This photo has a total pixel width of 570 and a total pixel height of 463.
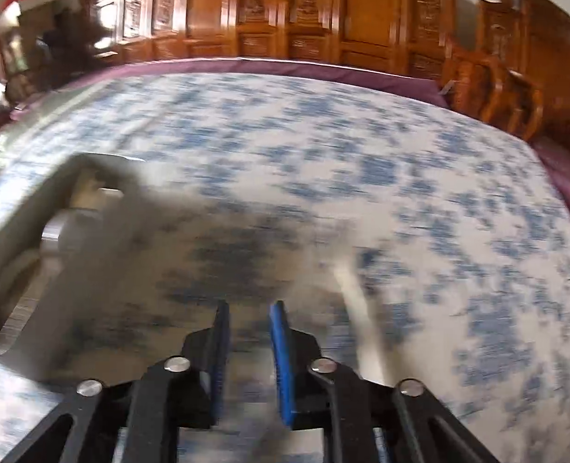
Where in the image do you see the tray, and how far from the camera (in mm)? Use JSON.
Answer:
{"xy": [18, 322], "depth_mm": 114}

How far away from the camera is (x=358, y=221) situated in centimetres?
25.4

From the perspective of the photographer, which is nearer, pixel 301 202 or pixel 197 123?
pixel 301 202

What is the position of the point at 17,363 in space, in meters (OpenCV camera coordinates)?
(-0.171, 0.087, 0.110)

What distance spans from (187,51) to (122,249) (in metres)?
1.30

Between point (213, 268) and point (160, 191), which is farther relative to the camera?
point (160, 191)

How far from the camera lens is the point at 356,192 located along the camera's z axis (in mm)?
281

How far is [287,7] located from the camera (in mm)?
911

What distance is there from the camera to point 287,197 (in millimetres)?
273

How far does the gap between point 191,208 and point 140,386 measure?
0.702ft

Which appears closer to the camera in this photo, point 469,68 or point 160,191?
point 160,191

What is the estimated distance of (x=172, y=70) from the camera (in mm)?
979

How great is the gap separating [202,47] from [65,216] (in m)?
1.23

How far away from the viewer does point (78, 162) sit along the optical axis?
23.9cm

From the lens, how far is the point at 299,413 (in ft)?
0.21

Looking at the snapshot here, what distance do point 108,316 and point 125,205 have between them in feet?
0.29

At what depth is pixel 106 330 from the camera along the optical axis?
0.566 feet

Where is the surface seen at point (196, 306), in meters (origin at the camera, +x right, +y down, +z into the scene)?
(-0.062, 0.054, 0.193)
